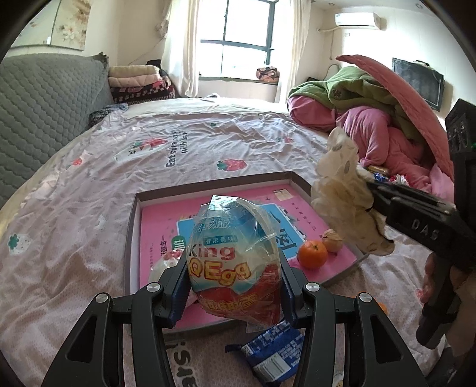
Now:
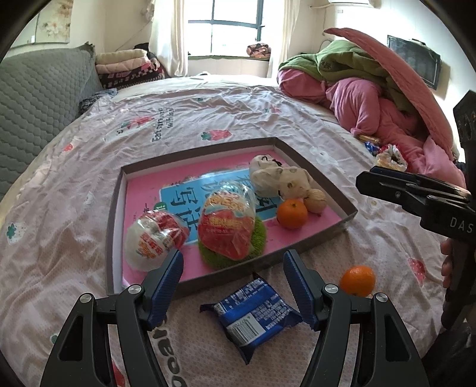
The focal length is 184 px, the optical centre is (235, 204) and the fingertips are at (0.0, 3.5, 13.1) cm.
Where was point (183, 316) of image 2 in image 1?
[207, 356]
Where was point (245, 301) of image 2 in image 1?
[272, 342]
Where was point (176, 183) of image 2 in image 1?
[193, 215]
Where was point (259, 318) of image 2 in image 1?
[285, 357]
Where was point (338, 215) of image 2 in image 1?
[354, 255]
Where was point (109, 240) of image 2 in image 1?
[126, 274]
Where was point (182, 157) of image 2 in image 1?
[199, 189]
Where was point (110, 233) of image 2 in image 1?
[126, 265]
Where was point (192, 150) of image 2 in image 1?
[209, 182]
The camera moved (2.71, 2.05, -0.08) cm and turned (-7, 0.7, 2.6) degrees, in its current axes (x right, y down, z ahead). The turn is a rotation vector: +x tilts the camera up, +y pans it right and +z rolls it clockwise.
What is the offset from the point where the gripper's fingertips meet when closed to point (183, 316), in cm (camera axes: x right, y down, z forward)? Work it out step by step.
In image 1: (207, 356)
Lens distortion: too large to triangulate
Depth by eye: about 14.6 cm
Right of the camera: about -4.9 cm
Down from the camera: about 10.7 cm
From the fingertips = (right, down, depth) - fingertips = (-4.9, 10.7, 14.6) - (0.0, 3.5, 13.1) = (-4.9, 7.2, 1.5) cm
Between the fingers? no
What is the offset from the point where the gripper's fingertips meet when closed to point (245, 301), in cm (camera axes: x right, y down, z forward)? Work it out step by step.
In image 1: (272, 342)
Lens distortion: too large to triangulate
Depth by eye: about 13.9 cm
Right of the camera: about 0.9 cm
Down from the camera: about 8.1 cm
From the fingertips = (right, down, depth) - fingertips = (0.9, 8.1, 13.9) - (0.0, 3.5, 13.1) = (0.9, 4.6, 0.8) cm
Between the fingers? no
